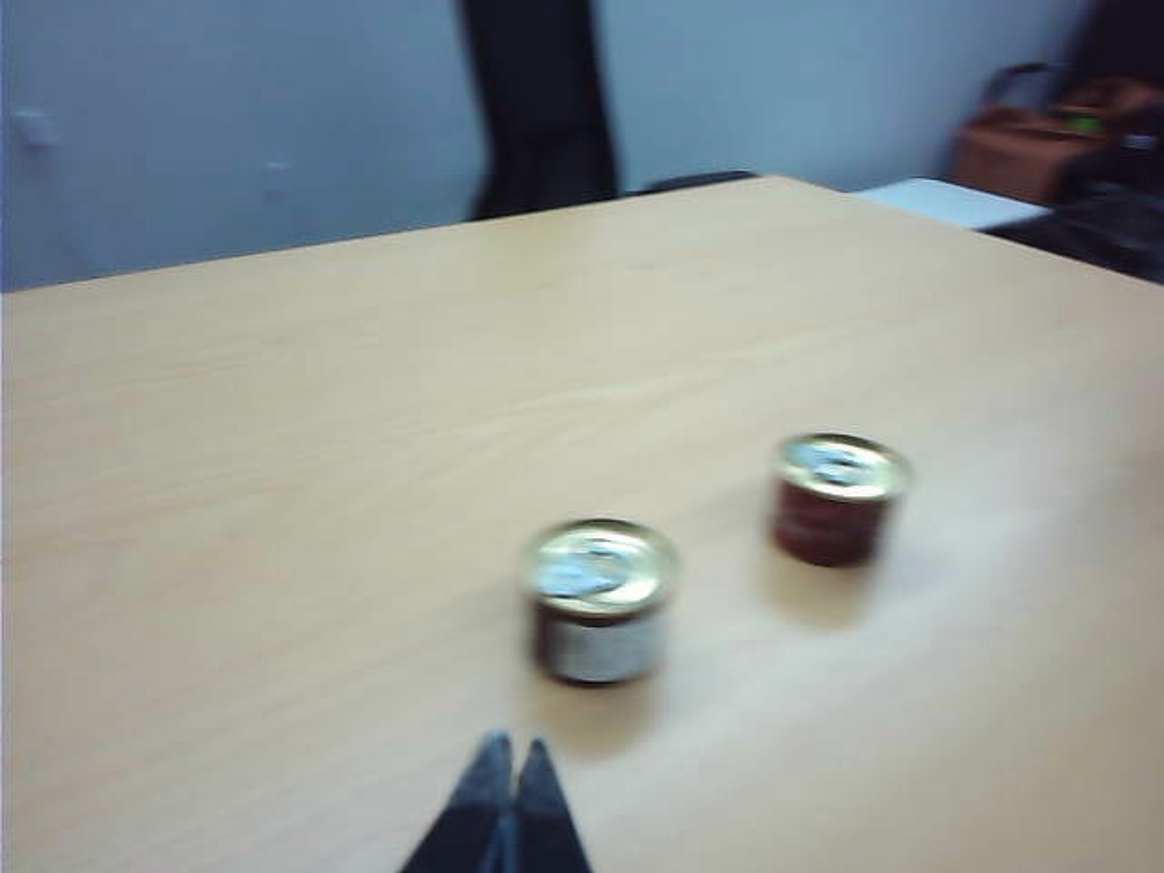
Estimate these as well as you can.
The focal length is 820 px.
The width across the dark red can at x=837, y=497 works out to 5cm.
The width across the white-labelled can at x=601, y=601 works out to 5cm.
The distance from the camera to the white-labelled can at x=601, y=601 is 29cm.
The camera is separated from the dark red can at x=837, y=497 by 35cm.
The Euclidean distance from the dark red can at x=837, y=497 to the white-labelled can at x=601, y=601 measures 12cm.
